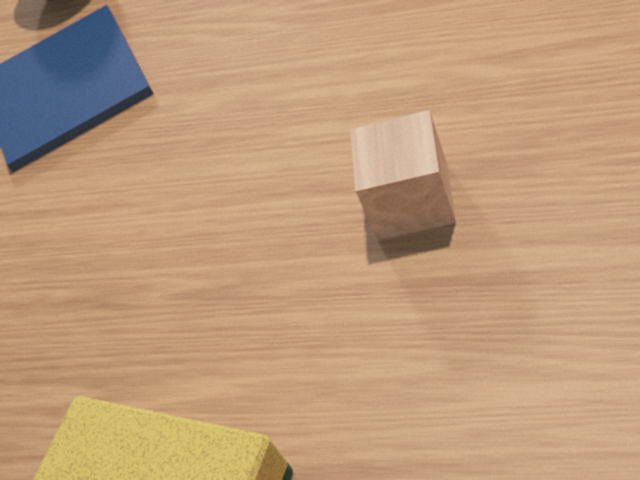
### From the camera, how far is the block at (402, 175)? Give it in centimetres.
Maybe 43.4 centimetres.

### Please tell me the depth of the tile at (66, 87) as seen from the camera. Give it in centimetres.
Around 58.7 centimetres.

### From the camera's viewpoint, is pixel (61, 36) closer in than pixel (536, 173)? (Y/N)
N

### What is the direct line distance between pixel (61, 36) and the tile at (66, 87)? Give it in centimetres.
4.7 centimetres

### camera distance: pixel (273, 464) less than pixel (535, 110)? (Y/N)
Y

